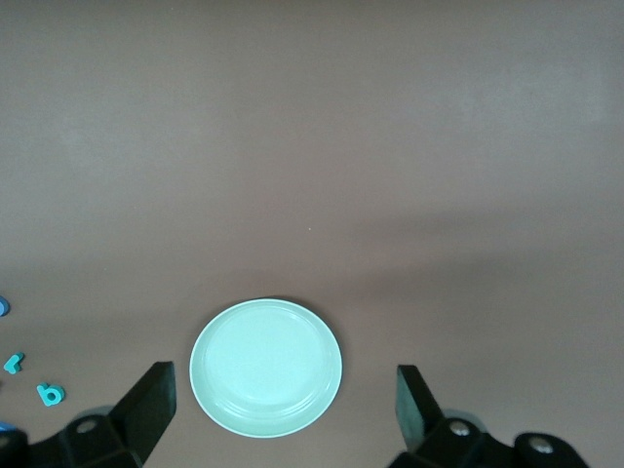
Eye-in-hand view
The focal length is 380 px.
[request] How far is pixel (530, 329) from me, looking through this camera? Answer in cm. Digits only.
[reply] 53.2
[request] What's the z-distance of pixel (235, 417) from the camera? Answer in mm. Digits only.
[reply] 511
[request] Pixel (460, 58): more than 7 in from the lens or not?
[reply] Yes
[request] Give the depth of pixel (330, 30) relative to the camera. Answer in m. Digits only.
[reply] 0.447
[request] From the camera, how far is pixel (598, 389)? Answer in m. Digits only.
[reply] 0.553
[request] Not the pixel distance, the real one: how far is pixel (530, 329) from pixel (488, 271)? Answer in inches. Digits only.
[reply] 4.3
